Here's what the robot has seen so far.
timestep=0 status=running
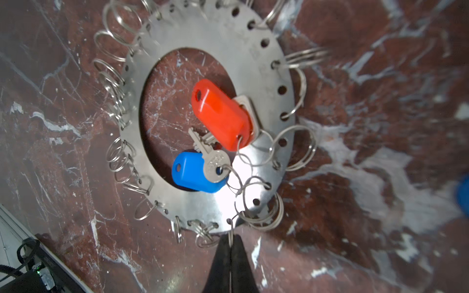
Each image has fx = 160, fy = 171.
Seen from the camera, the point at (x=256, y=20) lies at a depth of 3 in.
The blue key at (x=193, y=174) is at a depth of 4 in.
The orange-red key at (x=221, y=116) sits 3 in from the camera.
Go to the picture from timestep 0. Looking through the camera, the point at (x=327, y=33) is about 3 in away.
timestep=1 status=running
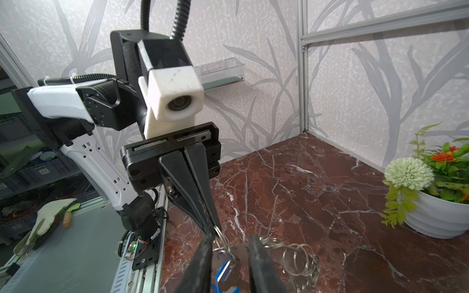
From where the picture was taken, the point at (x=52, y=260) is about 21 in away.
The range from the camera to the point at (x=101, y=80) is 10 in.
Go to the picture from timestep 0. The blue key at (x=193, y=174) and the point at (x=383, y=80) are 4 in apart.
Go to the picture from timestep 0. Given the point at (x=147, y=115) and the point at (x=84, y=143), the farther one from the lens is the point at (x=84, y=143).
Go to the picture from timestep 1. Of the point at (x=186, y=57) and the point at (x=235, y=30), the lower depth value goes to the point at (x=186, y=57).
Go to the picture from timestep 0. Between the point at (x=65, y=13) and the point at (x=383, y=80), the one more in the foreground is the point at (x=383, y=80).
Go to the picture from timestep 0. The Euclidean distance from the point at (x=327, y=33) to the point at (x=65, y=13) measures 9 in.
